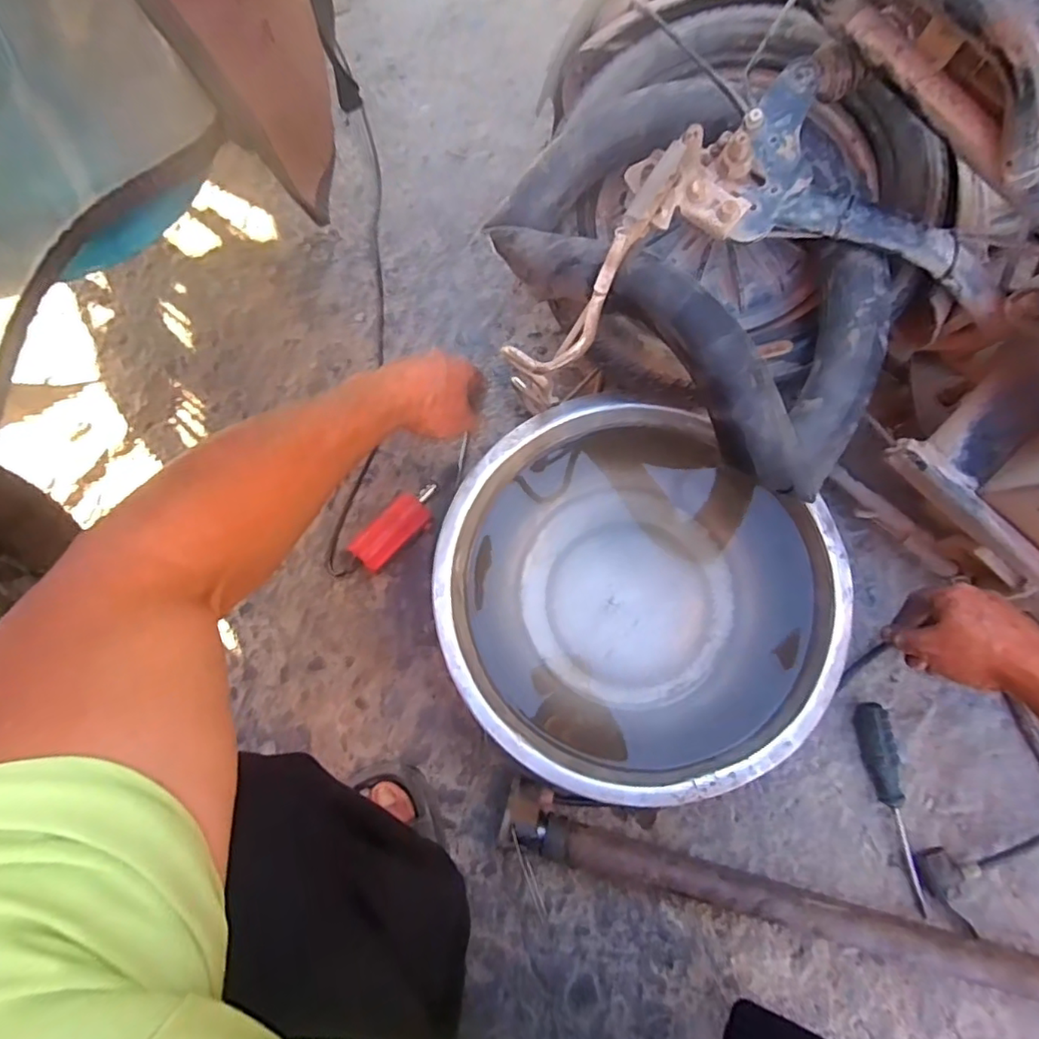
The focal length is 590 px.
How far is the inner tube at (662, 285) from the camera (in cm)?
45.9
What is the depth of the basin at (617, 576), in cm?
58.3
